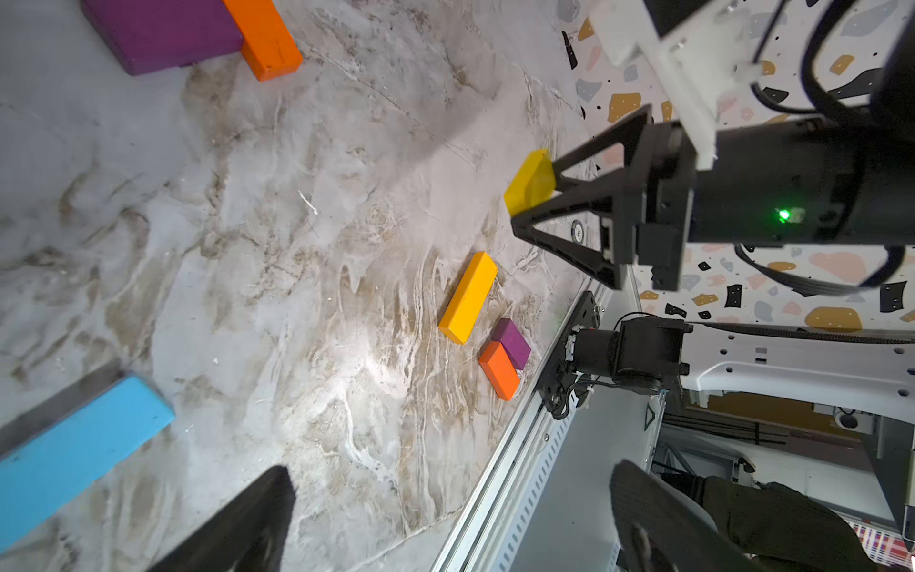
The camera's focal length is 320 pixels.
Input: Give me the side offset to the orange block located at (493, 360), measured from the fingertips. No need to be exact. Use a full sentence.
Output: The horizontal offset in the image from the tool tip to the orange block located at (493, 360) is 5 centimetres right.
Input: Give me the side offset to the yellow block located at (472, 292), measured from the fingertips. No need to be exact. Use a full sentence.
Output: The horizontal offset in the image from the tool tip to the yellow block located at (472, 292) is 2 centimetres right.
Input: Give me the side offset to the blue block located at (125, 415), measured from the fingertips. No need to be exact. Use a full sentence.
Output: The horizontal offset in the image from the tool tip to the blue block located at (125, 415) is 15 centimetres left.
